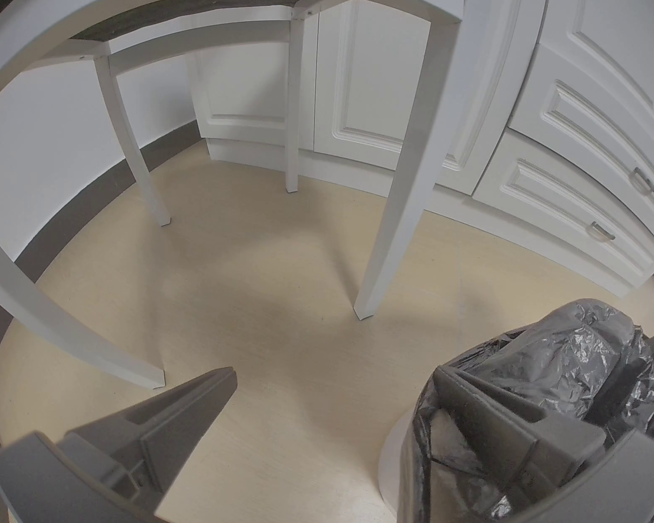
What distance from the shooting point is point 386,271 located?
23.5 centimetres

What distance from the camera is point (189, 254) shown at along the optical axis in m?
0.393

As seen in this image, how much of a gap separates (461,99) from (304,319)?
317mm

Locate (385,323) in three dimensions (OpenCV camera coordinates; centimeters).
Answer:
(9.2, 9.8, 32.9)

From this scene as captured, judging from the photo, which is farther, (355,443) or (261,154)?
(261,154)

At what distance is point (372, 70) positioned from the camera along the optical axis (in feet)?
1.095

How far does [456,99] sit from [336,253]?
0.332 meters

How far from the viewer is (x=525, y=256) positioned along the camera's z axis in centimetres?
45.1

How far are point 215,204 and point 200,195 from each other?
75mm

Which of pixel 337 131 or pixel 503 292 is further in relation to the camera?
pixel 337 131

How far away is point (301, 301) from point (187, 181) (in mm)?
536

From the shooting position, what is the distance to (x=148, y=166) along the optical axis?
1.974 ft

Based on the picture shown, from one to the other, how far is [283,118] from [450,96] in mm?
483

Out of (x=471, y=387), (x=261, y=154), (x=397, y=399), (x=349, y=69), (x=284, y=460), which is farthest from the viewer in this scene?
(x=261, y=154)

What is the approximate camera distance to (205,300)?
335 millimetres

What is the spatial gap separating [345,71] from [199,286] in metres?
0.501

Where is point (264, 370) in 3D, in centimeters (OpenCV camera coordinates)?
(-8.6, 15.0, 27.4)

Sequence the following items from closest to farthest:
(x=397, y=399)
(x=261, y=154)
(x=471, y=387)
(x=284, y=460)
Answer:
(x=471, y=387) → (x=284, y=460) → (x=397, y=399) → (x=261, y=154)

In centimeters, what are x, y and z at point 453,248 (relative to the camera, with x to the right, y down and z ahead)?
(28.8, -3.1, 45.0)

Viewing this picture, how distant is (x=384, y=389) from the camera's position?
266 mm

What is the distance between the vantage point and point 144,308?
31.2cm

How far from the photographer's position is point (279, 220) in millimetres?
468

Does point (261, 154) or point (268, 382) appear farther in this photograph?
point (261, 154)
